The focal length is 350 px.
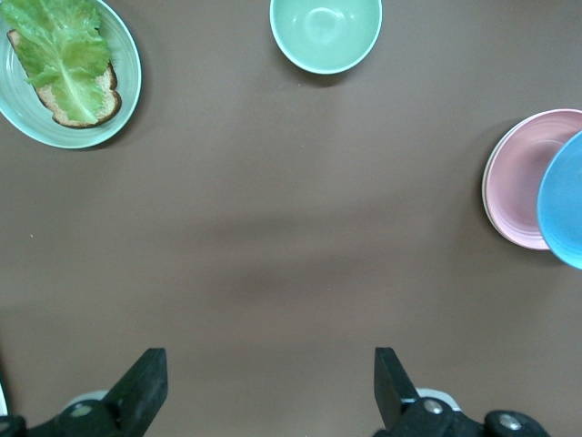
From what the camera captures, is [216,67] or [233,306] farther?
[233,306]

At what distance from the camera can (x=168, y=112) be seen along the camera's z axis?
484 millimetres

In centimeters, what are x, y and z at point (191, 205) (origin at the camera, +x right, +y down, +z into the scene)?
(-14.9, -2.5, 51.1)

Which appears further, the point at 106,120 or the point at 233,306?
the point at 233,306

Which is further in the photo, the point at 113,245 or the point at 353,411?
the point at 353,411

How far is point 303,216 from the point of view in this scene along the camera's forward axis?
519mm

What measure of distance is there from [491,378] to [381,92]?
19.61 inches

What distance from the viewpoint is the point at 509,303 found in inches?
21.97

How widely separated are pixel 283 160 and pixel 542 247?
40.5 cm

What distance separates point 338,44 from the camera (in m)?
0.46

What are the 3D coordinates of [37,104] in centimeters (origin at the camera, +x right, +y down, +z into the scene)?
(-34.5, -15.9, 47.0)

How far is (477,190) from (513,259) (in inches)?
4.97

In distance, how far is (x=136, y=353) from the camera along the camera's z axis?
558 mm

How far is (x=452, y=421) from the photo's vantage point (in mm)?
98

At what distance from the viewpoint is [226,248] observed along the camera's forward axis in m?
0.53

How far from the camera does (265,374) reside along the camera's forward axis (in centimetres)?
57.2

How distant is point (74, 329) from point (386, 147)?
0.55 m

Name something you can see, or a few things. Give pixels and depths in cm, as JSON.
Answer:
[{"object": "blue plate", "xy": [566, 204], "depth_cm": 42.8}, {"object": "pink plate", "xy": [519, 178], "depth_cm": 51.2}]
